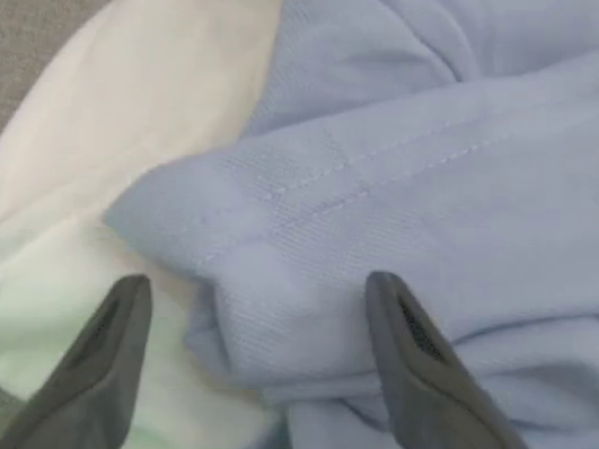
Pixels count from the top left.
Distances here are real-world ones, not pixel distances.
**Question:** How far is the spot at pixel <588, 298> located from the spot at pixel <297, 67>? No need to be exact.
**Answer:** My estimate is 3 inches.

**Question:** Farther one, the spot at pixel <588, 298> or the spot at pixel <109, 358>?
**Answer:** The spot at pixel <588, 298>.

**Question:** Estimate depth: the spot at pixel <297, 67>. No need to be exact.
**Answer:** 5 inches.

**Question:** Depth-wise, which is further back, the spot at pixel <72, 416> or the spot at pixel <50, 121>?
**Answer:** The spot at pixel <50, 121>.

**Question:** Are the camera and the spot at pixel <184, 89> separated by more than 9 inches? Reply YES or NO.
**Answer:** NO.

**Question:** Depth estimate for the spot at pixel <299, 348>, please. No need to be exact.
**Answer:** The camera is 4 inches from the spot at pixel <299, 348>.

